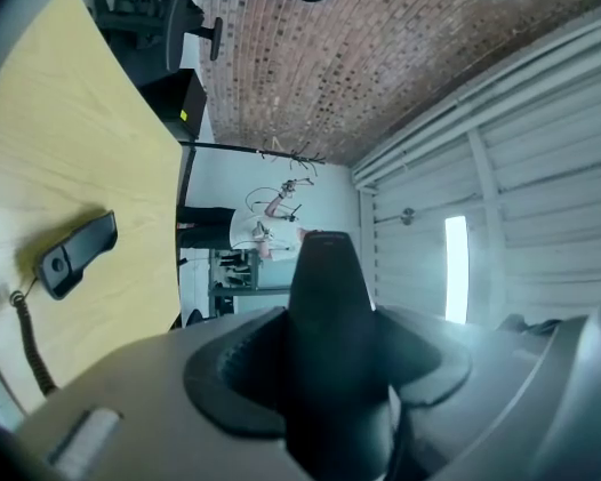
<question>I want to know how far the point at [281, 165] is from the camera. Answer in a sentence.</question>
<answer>It's 2.46 metres away.</answer>
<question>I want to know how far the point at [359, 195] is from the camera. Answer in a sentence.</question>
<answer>It's 2.74 metres away.</answer>
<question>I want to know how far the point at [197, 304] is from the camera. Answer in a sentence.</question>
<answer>It's 2.22 metres away.</answer>
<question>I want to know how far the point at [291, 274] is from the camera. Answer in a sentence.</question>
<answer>It's 2.70 metres away.</answer>
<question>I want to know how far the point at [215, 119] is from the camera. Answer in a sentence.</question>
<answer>It's 1.66 metres away.</answer>
